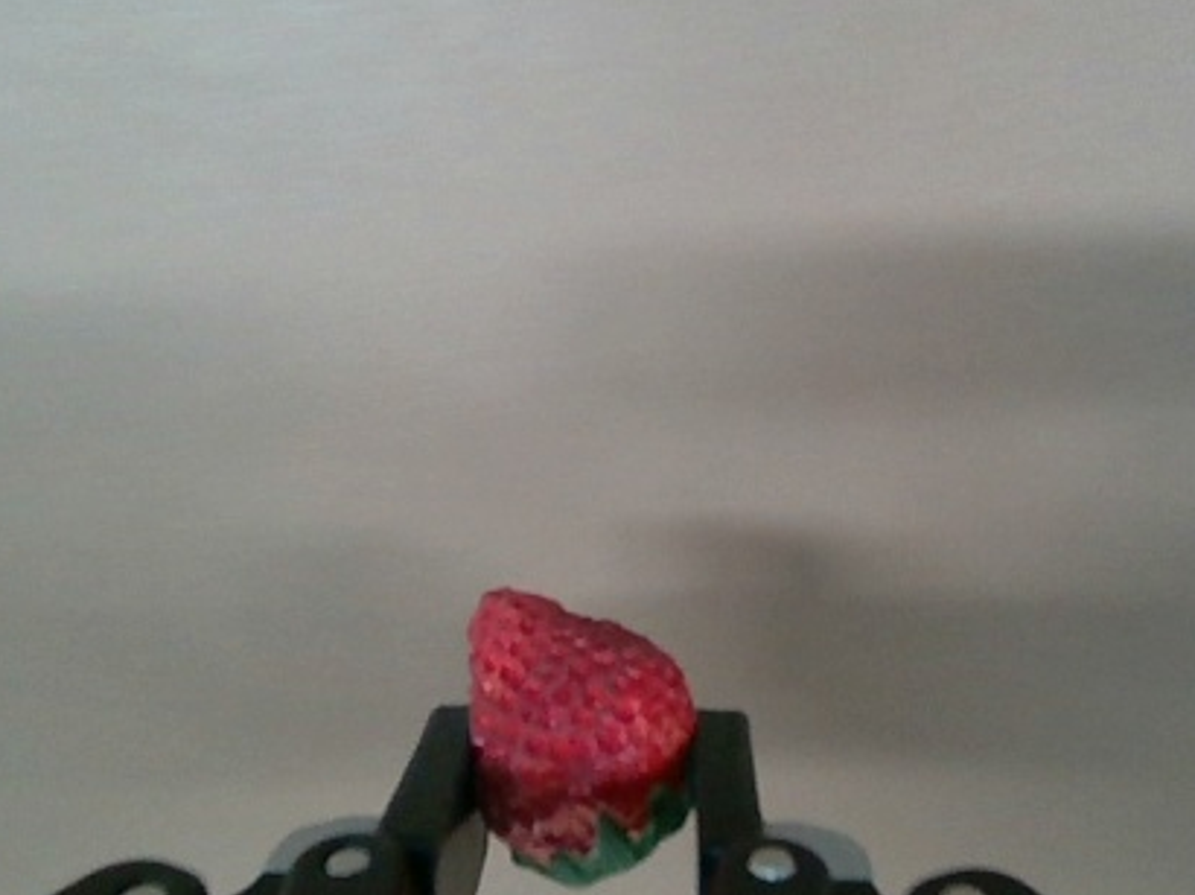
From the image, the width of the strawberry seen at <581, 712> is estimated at 2.8 cm.
